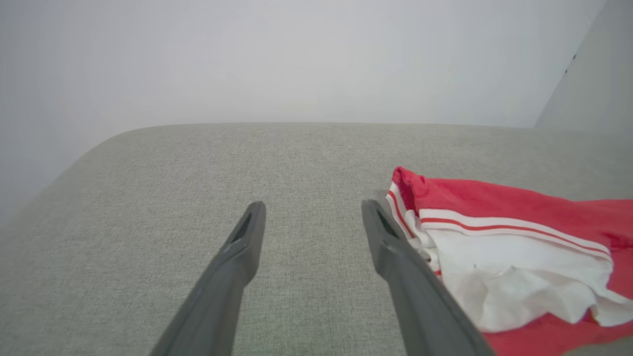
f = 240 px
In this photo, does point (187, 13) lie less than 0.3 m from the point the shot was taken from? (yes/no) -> No.
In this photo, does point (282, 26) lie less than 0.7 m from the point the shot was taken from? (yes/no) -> Yes.
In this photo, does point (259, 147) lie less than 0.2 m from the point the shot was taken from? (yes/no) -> No.
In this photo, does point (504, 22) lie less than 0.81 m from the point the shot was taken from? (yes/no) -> Yes.
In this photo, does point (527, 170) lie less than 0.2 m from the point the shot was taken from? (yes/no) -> No.
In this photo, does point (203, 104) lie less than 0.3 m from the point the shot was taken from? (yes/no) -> No.
